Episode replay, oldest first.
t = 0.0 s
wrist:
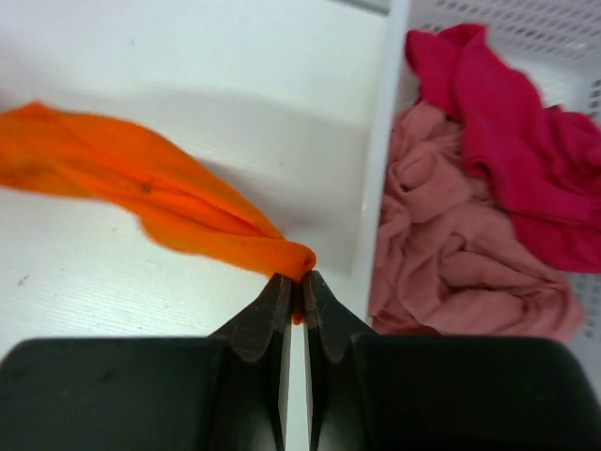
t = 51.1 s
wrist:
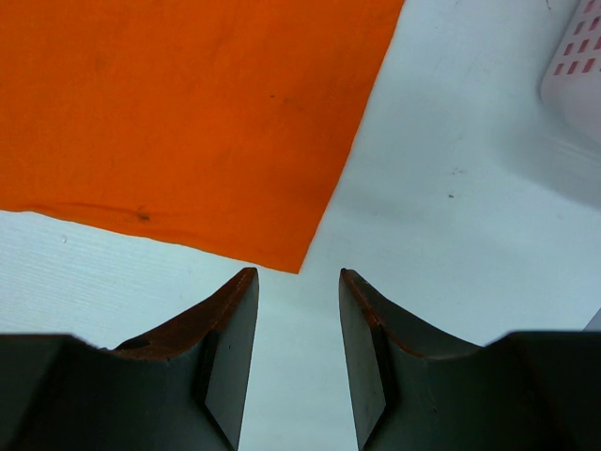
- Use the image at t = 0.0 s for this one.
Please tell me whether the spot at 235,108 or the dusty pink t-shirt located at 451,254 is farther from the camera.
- The spot at 235,108
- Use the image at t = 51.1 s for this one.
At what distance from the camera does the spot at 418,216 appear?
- 25.2 centimetres
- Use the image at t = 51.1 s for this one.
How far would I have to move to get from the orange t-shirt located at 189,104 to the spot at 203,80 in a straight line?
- 1.6 centimetres
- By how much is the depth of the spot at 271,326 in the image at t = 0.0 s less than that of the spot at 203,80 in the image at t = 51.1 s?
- 11.8 centimetres
